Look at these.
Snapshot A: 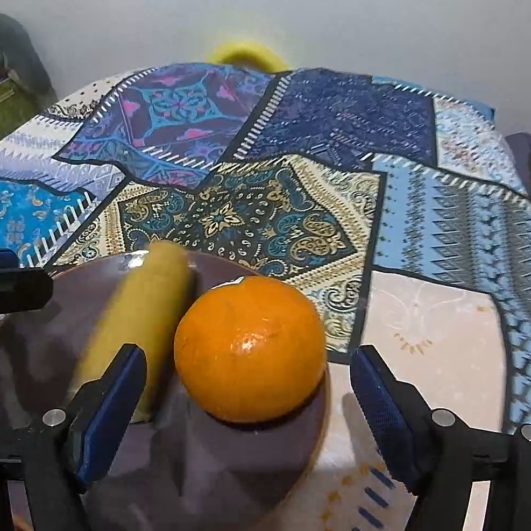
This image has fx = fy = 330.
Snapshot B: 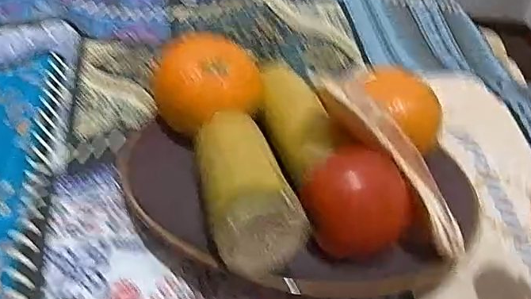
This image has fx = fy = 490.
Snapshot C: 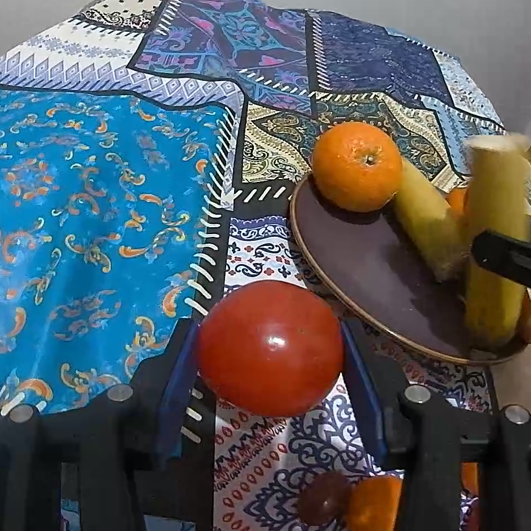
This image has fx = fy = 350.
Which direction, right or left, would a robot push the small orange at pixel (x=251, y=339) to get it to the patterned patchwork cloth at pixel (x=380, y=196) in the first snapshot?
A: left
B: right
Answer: B
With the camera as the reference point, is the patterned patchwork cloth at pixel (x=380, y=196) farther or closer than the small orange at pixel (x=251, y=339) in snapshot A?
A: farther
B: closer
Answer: A
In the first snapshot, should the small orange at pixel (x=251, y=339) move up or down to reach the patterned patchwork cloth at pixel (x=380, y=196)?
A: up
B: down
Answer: A
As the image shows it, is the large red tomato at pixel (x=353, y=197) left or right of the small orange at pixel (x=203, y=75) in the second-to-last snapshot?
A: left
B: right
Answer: B
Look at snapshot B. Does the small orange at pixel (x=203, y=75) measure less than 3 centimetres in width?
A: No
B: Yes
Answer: A
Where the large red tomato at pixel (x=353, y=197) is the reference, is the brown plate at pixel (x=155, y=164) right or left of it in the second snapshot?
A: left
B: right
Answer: A
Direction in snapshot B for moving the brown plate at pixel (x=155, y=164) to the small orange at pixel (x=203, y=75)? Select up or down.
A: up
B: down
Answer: A
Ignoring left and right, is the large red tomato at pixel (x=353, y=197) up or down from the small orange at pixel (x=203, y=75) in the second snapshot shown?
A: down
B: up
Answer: A
